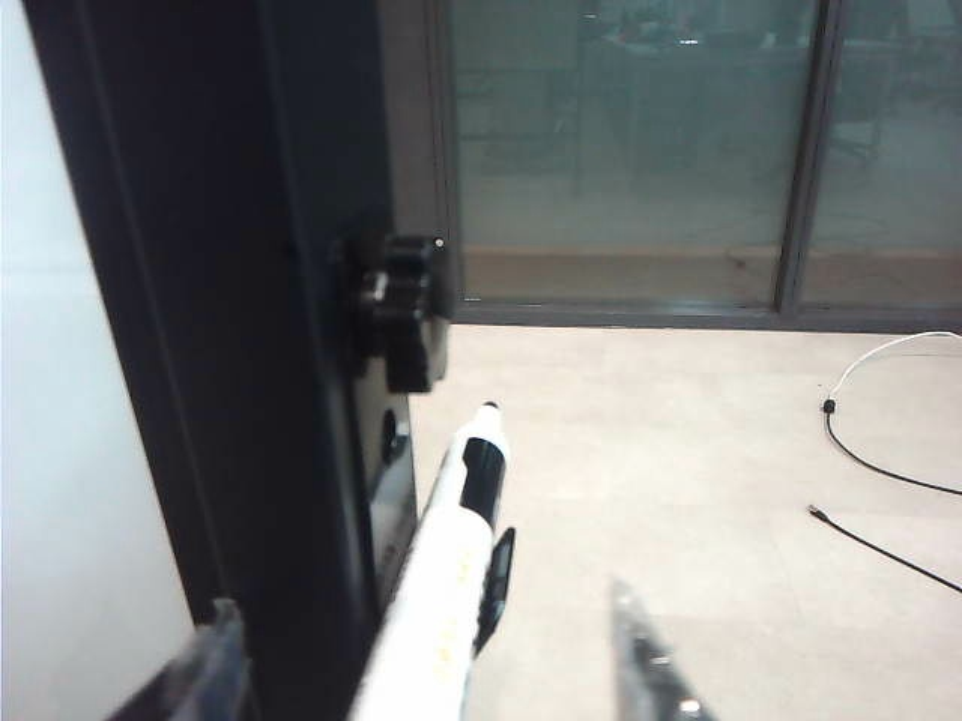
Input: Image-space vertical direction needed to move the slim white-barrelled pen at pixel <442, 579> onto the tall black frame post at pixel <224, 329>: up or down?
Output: Up.
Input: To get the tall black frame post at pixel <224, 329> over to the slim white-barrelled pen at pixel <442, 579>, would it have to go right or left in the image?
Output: Right.
